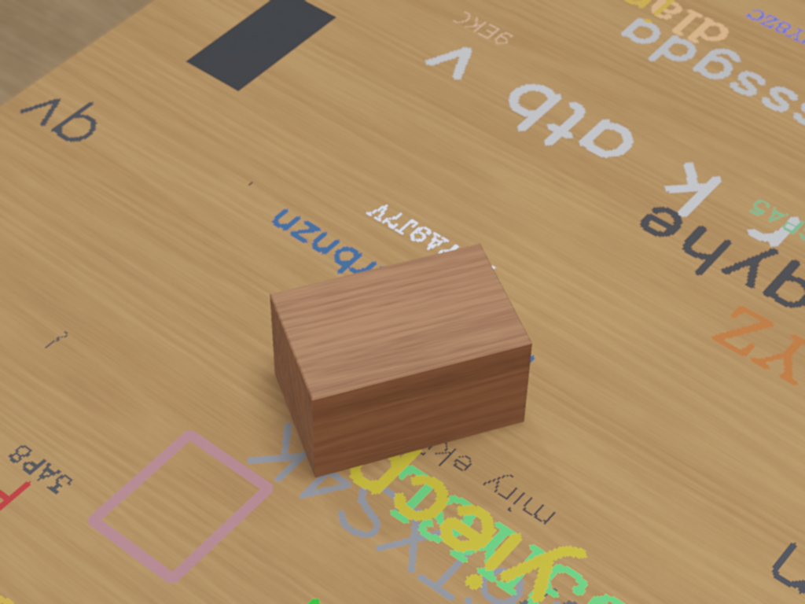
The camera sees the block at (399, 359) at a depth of thirty-eight centimetres.
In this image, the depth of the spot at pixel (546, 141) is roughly forty-seven centimetres.
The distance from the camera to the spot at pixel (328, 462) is thirty-nine centimetres.
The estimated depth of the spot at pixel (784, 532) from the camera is thirty-nine centimetres.
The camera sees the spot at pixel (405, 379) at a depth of thirty-eight centimetres.
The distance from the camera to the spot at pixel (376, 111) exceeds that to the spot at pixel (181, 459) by eight centimetres.
